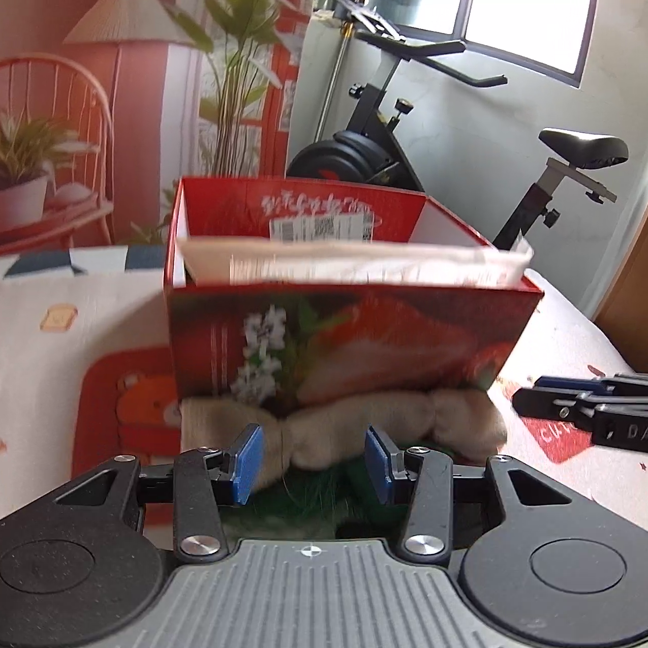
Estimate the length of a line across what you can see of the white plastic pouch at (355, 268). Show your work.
True size ≈ 2.9 cm
Opposite edges: (355, 240), (355, 284)
Apparent size = 284 - 240 = 44 px
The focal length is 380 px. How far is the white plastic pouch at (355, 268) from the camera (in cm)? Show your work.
Depth = focal length * true size / apparent size = 380 * 2.9 / 44 = 25.0 cm
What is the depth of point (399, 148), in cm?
102.4
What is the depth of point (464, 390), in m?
0.337
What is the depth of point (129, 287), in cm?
41.6
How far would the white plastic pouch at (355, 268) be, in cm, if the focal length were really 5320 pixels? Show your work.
Depth = focal length * true size / apparent size = 5320 * 2.9 / 44 = 350.6 cm
